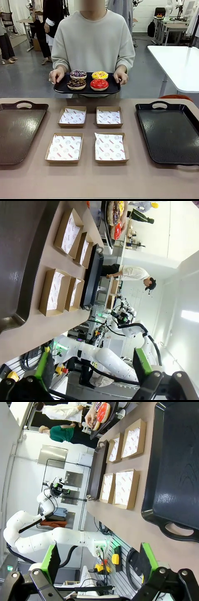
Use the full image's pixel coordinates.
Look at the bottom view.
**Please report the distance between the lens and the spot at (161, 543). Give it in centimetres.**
34.6 centimetres

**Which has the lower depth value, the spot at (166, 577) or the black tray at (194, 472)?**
The spot at (166, 577)

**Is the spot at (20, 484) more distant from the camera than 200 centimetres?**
Yes

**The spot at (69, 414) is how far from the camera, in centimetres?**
205.3 centimetres

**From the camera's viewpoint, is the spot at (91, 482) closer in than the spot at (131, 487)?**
No

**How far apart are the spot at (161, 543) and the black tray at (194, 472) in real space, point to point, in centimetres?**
18.8 centimetres

